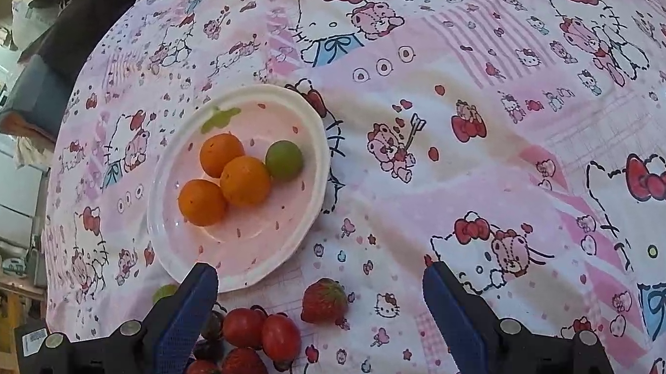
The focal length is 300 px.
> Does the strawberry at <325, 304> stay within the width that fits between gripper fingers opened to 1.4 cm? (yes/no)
No
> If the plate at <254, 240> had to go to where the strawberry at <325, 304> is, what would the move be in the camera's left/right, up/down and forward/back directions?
Right 5.9 cm, down 2.9 cm and back 6.8 cm
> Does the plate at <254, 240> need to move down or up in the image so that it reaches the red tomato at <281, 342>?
Down
